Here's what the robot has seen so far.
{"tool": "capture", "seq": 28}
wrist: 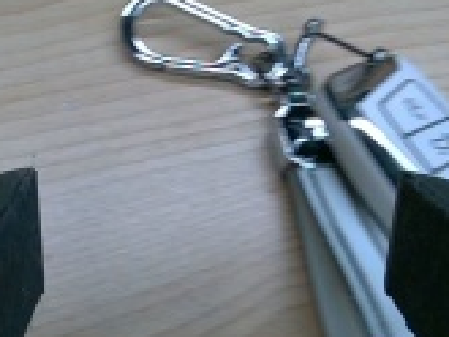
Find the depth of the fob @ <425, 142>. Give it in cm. 13.9 cm
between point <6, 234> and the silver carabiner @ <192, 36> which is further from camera the silver carabiner @ <192, 36>
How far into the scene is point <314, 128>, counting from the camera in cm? 14.7 cm
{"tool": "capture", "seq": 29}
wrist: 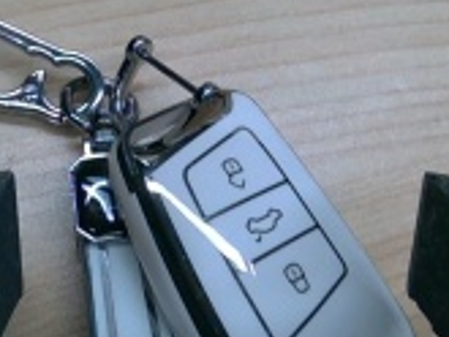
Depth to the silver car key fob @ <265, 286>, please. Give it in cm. 10.0 cm
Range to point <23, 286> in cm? 11.1 cm
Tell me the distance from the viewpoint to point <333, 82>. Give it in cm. 14.9 cm
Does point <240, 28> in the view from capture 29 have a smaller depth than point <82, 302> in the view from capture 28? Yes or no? no
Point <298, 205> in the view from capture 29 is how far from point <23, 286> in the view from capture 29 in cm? 5.5 cm
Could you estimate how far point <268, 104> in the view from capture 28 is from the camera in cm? 16.4 cm
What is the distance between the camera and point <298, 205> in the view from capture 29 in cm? 11.1 cm
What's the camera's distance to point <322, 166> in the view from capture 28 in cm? 14.5 cm
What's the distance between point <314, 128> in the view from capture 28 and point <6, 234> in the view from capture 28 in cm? 8.7 cm
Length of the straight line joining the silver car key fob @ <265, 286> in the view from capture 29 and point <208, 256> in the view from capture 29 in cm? 1.1 cm
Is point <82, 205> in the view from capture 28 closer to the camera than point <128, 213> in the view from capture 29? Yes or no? no
